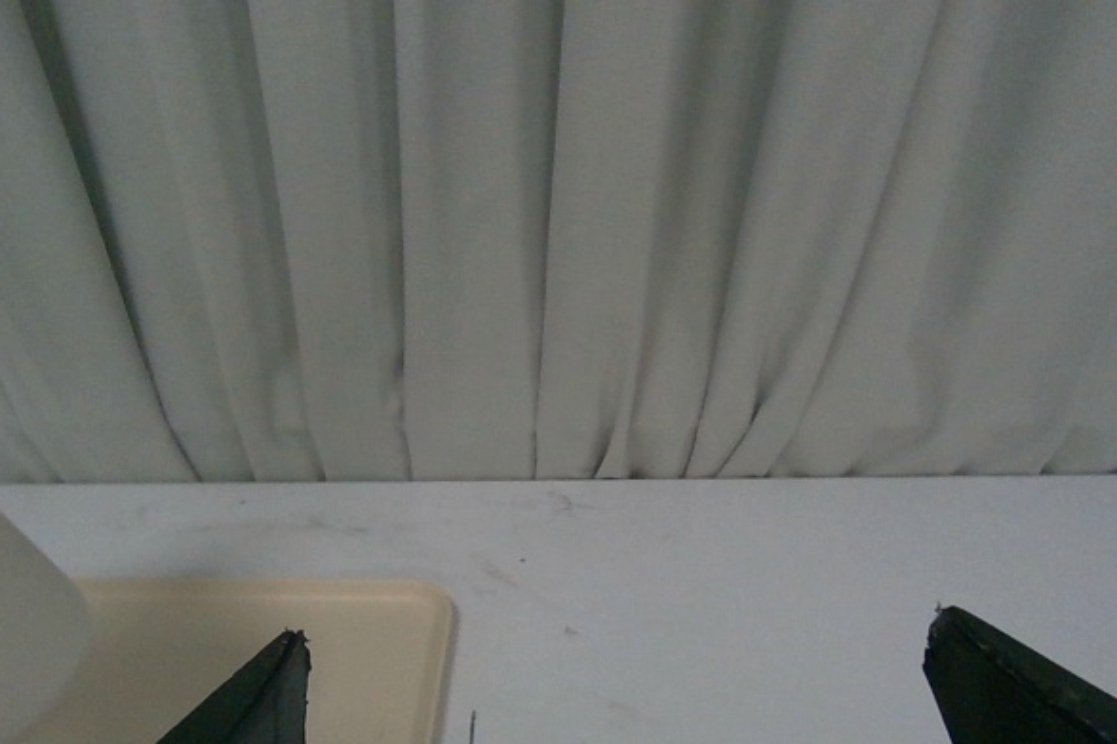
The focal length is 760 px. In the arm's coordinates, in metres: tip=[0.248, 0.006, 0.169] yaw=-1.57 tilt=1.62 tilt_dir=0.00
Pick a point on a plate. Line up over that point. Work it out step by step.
Plate: at (362, 724)
Spot straight below the gripper: below the image
Offset right in the image ≈ -0.101 m
Offset up in the image ≈ 0.223 m
Image right, in the arm's axes = (cos(yaw), sin(yaw)) = (cos(-1.57), sin(-1.57)) = (0.001, -1.000)
Image up, in the arm's axes = (-sin(yaw), cos(yaw)) = (1.000, 0.001)
Move = offset right × image right + offset up × image up = -0.101 × (0.001, -1.000) + 0.223 × (1.000, 0.001) = (0.223, 0.101) m
Goal = tip + move = (0.248, 0.006) + (0.223, 0.101) = (0.471, 0.107) m
Length of the move = √(0.223² + 0.101²) = 0.245 m
Already lined up (within 0.02 m)? 0.245 ≥ 0.02, so no
